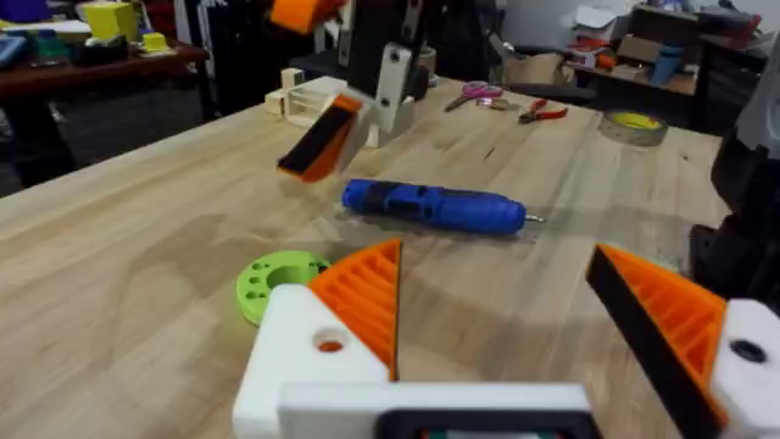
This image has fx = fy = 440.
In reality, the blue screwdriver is 0.04 m wide.
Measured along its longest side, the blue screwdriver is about 0.24 m.
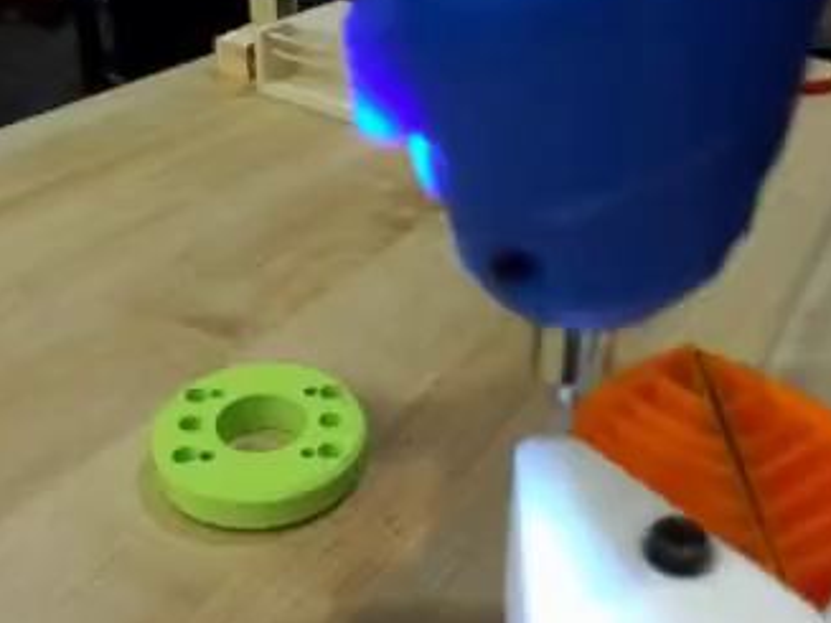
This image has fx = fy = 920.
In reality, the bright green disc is 0.09 m wide.
